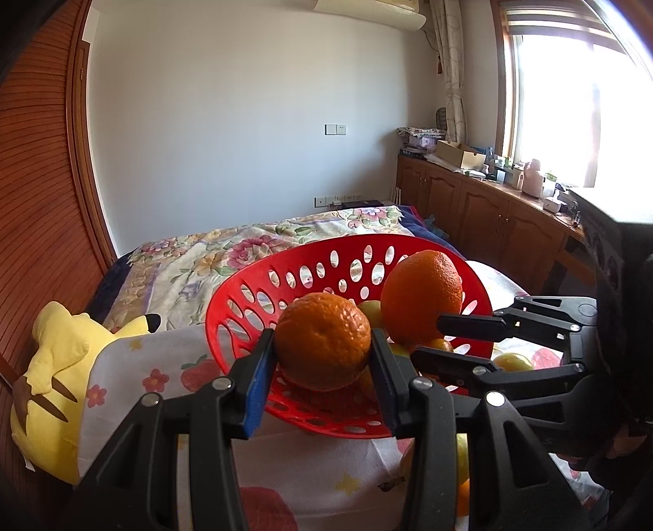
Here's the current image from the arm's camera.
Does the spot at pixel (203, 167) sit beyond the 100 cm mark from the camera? yep
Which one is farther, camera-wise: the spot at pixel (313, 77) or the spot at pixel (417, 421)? spot at pixel (313, 77)
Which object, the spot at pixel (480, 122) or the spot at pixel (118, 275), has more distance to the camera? spot at pixel (480, 122)
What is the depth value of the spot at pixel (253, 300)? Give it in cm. 24.8
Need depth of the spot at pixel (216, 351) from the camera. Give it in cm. 14.1
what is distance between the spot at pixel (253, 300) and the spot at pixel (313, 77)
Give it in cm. 188.5
